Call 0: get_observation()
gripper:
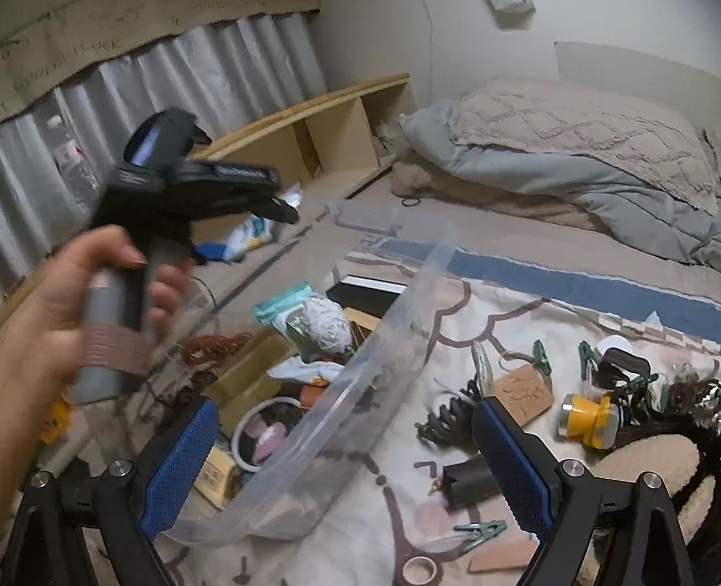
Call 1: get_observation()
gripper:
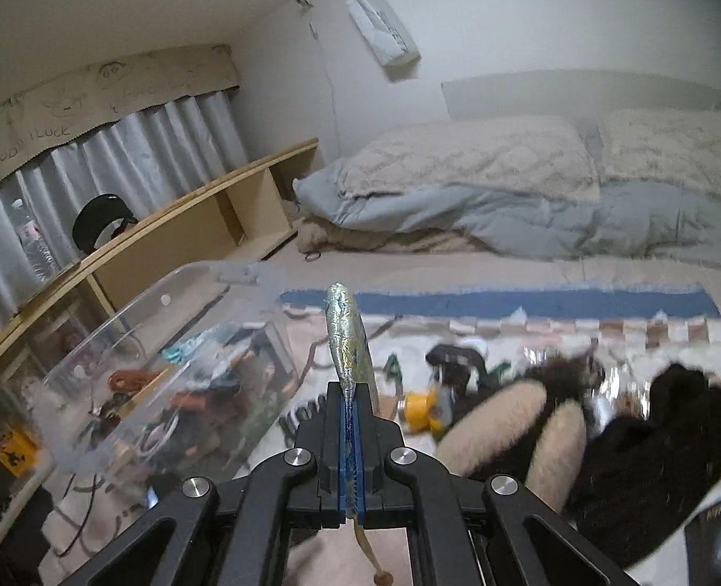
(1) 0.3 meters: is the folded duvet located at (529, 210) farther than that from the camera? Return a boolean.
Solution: True
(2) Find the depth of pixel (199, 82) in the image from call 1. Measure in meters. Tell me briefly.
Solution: Maybe 1.035 meters.
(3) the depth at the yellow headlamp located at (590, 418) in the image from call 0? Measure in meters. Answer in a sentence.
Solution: That's 0.263 meters.
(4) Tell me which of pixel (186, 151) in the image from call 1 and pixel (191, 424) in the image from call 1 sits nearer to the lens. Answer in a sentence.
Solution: Pixel (191, 424) in the image from call 1 is closer.
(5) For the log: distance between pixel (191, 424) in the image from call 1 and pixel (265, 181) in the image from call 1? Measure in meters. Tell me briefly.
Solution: About 0.940 meters apart.
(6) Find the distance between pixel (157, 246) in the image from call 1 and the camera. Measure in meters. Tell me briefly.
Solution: Close to 0.931 meters.
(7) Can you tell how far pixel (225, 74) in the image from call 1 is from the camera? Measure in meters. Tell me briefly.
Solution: Approximately 1.136 meters.
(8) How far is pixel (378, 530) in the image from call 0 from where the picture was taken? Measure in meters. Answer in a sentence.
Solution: Pixel (378, 530) in the image from call 0 sits about 0.266 meters away.
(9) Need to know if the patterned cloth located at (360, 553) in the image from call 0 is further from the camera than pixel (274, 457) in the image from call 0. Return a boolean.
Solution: True
